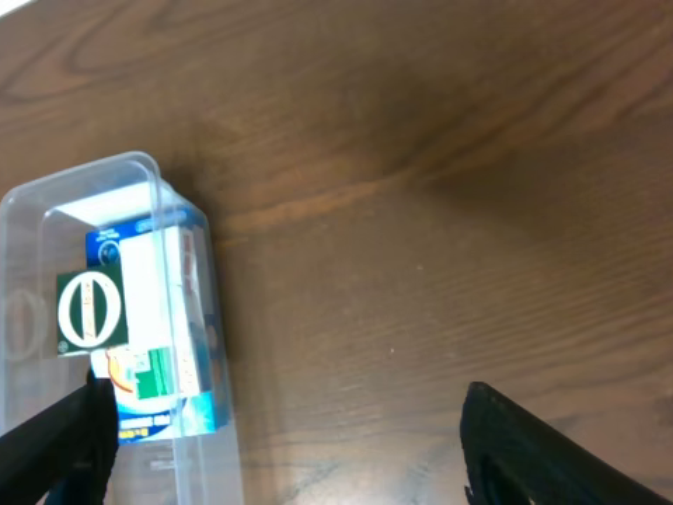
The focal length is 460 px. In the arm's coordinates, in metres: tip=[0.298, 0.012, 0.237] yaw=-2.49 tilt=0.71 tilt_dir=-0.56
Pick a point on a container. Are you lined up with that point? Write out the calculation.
Container: at (55, 222)
Where the gripper would land, going straight down: (391, 374)
Gap right in the image ≈ -0.246 m
Gap up in the image ≈ 0.114 m
Image right, in the arm's axes = (cos(yaw), sin(yaw)) = (cos(-2.49), sin(-2.49)) = (-0.795, -0.606)
Image up, in the arm's axes = (-sin(yaw), cos(yaw)) = (0.606, -0.795)
Move = gap right * image right + gap up * image up = -0.246 * (-0.795, -0.606) + 0.114 * (0.606, -0.795) = (0.265, 0.058) m
Target = tip + move = (0.298, 0.012) + (0.265, 0.058) = (0.563, 0.070) m
Length of the move = sqrt(0.265^2 + 0.058^2) = 0.271 m
Lined up (within 0.02 m)? 0.271 >= 0.02, so no
